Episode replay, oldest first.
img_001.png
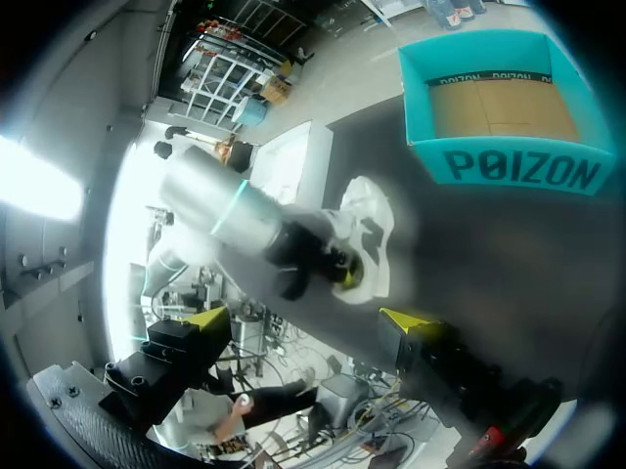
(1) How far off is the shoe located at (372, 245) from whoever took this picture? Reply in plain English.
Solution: I'd estimate 41 centimetres.
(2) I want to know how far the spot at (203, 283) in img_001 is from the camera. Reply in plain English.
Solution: Close to 342 centimetres.
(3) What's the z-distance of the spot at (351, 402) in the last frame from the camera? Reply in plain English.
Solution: Approximately 89 centimetres.
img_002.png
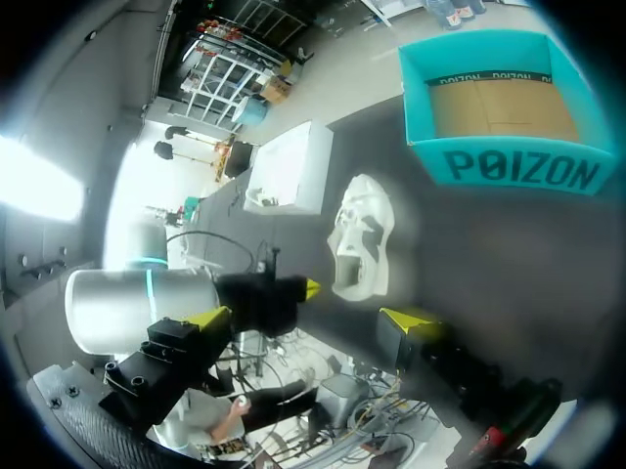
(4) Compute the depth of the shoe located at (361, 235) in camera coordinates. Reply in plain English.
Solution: About 40 centimetres.
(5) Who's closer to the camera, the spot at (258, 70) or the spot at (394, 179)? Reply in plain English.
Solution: The spot at (394, 179).
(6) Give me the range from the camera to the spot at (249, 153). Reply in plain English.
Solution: Depth: 155 centimetres.
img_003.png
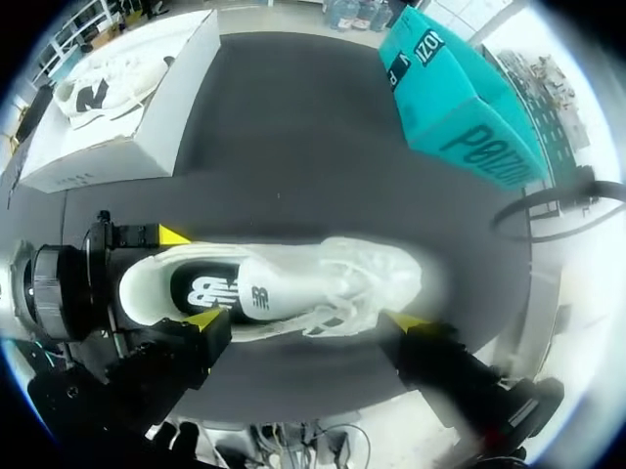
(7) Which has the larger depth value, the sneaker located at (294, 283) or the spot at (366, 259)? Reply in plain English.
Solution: I'd go with the spot at (366, 259).
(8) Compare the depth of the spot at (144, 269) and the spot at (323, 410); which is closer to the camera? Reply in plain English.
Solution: The spot at (144, 269) is closest.
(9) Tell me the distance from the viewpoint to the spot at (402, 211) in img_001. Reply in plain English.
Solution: Roughly 42 centimetres.
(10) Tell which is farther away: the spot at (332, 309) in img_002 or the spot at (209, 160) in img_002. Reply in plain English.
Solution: The spot at (209, 160) in img_002 is the farther one.
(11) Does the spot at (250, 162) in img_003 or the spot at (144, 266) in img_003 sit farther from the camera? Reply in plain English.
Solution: I think the spot at (250, 162) in img_003.
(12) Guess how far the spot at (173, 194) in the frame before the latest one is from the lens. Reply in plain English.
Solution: The spot at (173, 194) in the frame before the latest one sits about 377 centimetres away.
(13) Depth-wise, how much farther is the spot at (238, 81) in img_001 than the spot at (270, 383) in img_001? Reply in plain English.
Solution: 125 centimetres behind.
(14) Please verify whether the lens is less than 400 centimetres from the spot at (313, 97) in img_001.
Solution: Yep.
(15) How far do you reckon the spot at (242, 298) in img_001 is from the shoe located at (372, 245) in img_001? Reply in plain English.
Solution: Somewhere around 247 centimetres.
